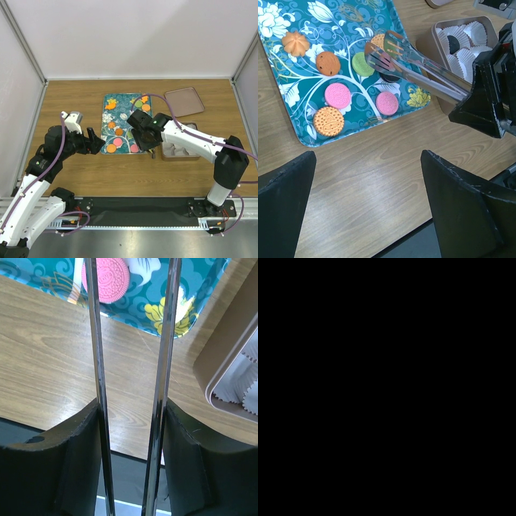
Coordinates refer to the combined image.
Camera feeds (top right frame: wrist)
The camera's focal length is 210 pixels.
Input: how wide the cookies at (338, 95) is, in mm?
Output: roughly 44 millimeters
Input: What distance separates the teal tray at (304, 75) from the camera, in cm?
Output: roughly 33.9 centimeters
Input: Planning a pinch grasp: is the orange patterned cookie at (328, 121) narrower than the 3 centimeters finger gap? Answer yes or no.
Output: no
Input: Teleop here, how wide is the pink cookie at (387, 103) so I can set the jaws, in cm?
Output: roughly 4.4 centimeters
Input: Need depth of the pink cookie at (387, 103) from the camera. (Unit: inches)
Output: roughly 15.2 inches
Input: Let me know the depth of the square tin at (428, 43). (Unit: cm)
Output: roughly 41.9 centimeters
